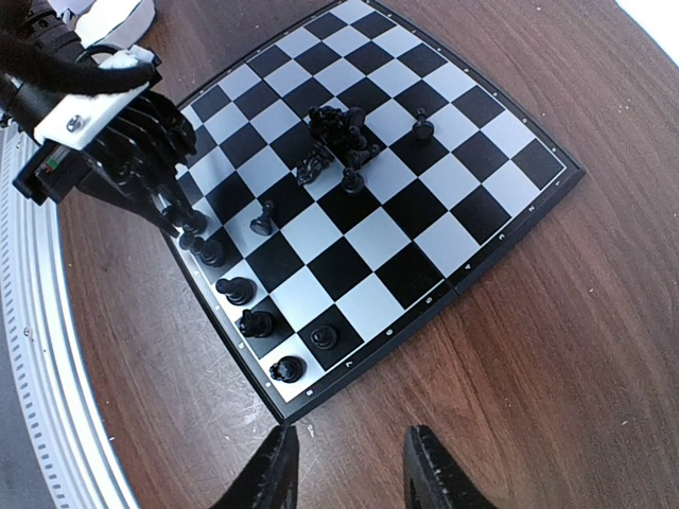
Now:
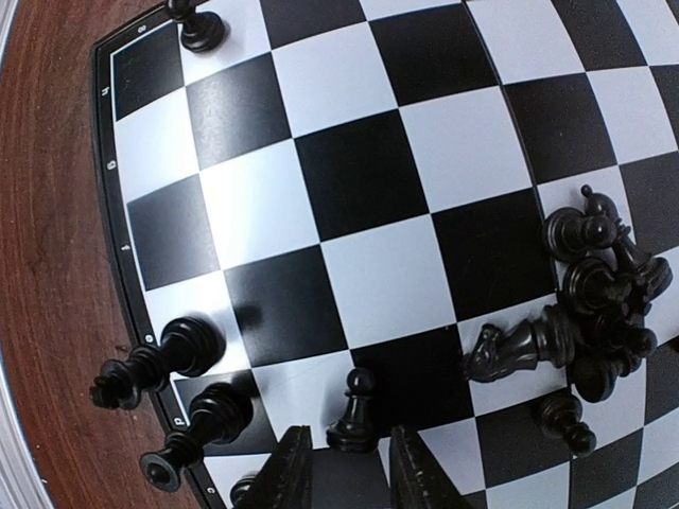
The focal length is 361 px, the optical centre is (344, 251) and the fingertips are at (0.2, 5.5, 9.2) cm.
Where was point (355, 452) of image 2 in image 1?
[261, 230]
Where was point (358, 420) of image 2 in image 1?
[264, 218]
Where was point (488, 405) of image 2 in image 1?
[319, 194]
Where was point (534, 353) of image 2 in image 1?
[319, 162]
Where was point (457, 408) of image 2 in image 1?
[306, 200]
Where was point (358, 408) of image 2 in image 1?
[264, 214]
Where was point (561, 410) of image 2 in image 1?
[347, 177]
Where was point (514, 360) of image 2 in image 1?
[314, 168]
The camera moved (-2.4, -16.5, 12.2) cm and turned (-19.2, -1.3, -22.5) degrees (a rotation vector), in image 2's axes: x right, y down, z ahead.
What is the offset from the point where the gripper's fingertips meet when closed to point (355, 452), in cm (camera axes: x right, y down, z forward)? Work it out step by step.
Same point in image 1: (261, 230)
Lens distortion: large, but it has little effect on this depth
Corrected for the turn = (261, 230) rotated by (19.2, 1.3, 22.5) degrees = (303, 72)
Disparity in y = 72 - 452 = -380 px
Pixels from centre = 72 - 251 = -179 px
Depth = (focal length × move down - pixels from centre × move ahead) / disparity = (361 × (-16.5) - (-179) × 12.2) / (-380) = (-5956.5 - (-2183.8)) / (-380) = -3772.7 / (-380) = 9.9 cm
Right of the camera ≈ 0.3 cm
Down from the camera ≈ 6.2 cm
From the fingertips = (right, down, depth) - fingertips = (0.3, 6.2, 9.9) - (0.2, 5.5, 9.2) = (0.1, 0.7, 0.7) cm
If I closed now, would that point be between the fingertips? yes
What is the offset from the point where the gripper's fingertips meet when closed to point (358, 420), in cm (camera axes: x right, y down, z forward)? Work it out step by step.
Same point in image 1: (264, 218)
Lens distortion: large, but it has little effect on this depth
Corrected for the turn = (264, 218) rotated by (19.2, 1.3, 22.5) degrees = (310, 60)
Disparity in y = 60 - 420 = -360 px
Pixels from centre = 60 - 251 = -191 px
Depth = (focal length × move down - pixels from centre × move ahead) / disparity = (361 × (-16.5) - (-191) × 12.2) / (-360) = (-5956.5 - (-2330.2)) / (-360) = -3626.3 / (-360) = 10.1 cm
Right of the camera ≈ 0.4 cm
Down from the camera ≈ 5.1 cm
From the fingertips = (right, down, depth) - fingertips = (0.4, 5.1, 10.1) - (0.2, 5.5, 9.2) = (0.2, -0.4, 0.9) cm
If I closed now, would that point be between the fingertips? maybe
